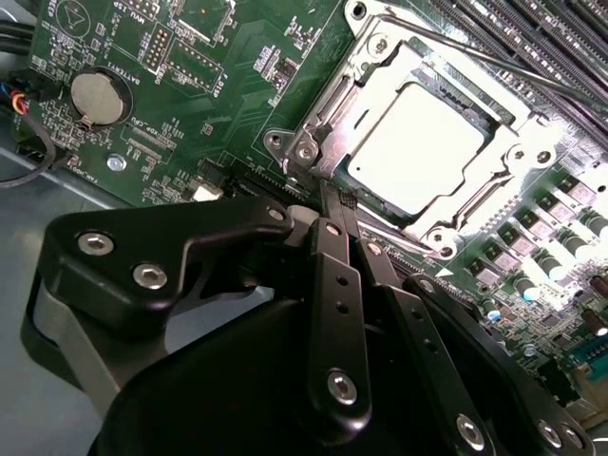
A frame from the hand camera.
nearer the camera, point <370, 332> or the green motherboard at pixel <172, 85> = point <370, 332>
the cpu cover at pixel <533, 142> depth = 5.8 inches
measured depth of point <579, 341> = 7.9 inches
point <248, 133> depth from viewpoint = 6.0 inches
